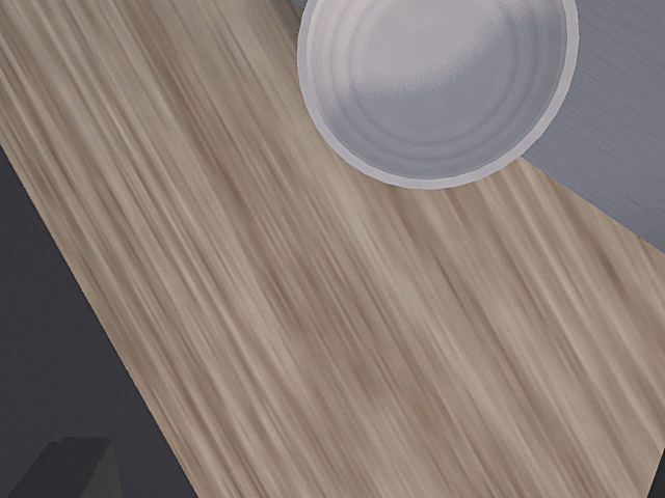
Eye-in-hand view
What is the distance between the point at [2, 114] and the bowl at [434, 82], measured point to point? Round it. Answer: 17 centimetres
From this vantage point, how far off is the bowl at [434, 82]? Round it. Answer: 16 centimetres
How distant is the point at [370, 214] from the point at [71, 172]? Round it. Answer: 12 centimetres
